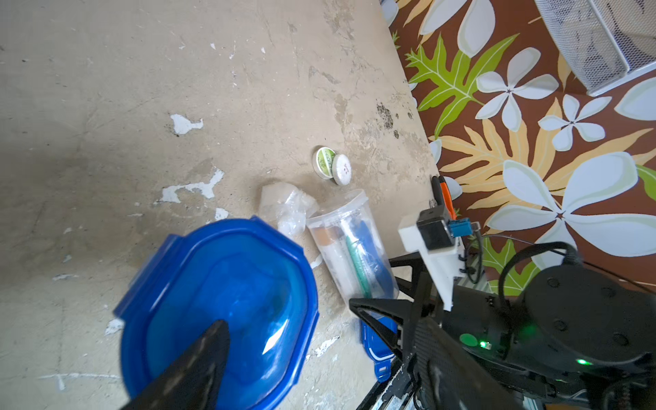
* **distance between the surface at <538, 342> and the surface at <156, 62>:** 16.2 inches.
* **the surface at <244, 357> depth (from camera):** 4.0 inches.
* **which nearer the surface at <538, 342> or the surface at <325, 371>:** The surface at <538, 342>.
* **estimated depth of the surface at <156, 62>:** 9.5 inches.
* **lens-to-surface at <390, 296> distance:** 11.5 inches.
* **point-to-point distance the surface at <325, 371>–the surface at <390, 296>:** 4.7 inches.
